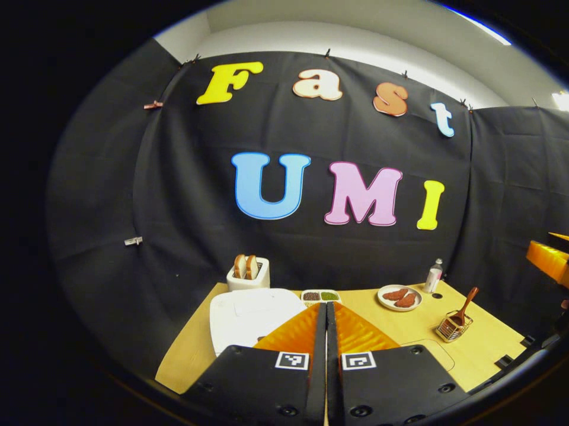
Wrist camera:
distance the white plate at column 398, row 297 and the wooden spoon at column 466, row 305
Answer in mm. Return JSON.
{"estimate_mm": 325}
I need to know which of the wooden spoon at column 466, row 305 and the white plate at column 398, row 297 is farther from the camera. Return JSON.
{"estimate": "white plate"}
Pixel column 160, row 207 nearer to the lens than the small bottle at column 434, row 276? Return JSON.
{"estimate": false}
